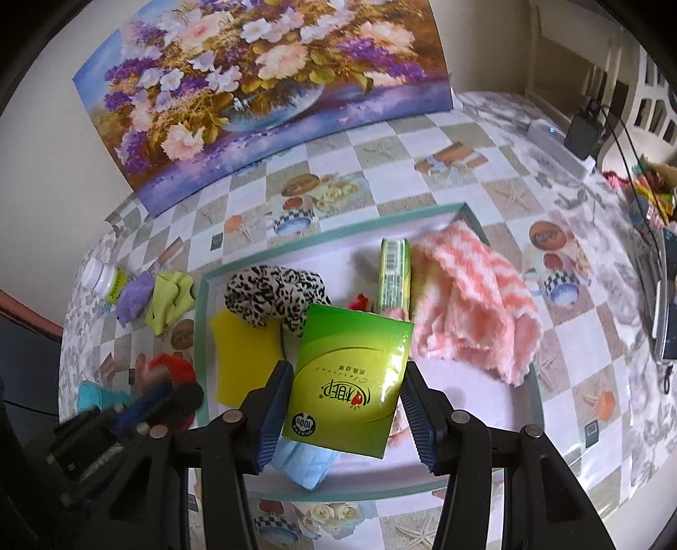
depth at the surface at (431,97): 30.3 centimetres
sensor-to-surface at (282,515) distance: 17.8 centimetres
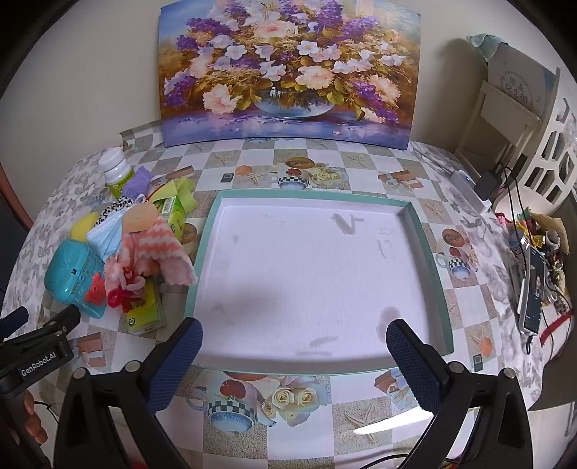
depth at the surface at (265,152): 40.5 centimetres
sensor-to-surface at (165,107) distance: 36.4 centimetres
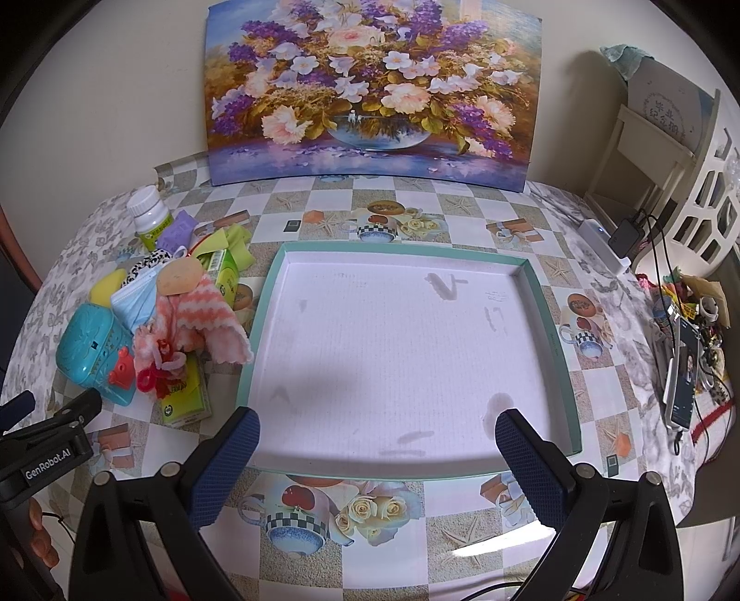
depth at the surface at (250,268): 31.8 centimetres
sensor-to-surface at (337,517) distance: 18.4 centimetres
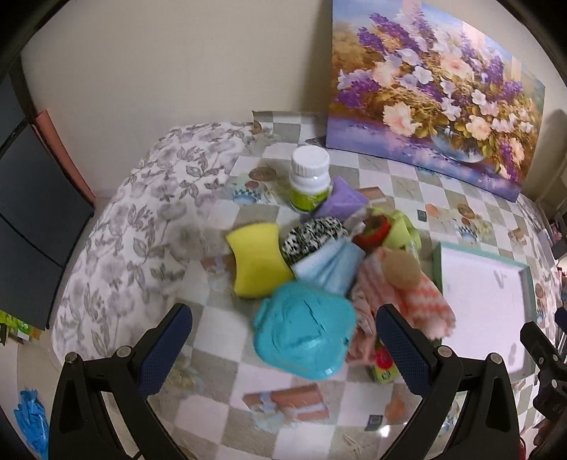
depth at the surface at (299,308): 21.5 centimetres
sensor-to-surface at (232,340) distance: 28.5 centimetres
